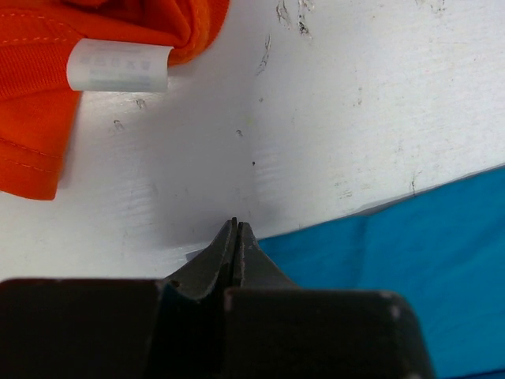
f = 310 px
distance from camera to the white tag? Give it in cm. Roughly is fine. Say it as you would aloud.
eight centimetres
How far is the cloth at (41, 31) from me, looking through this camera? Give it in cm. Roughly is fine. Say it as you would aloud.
ten centimetres
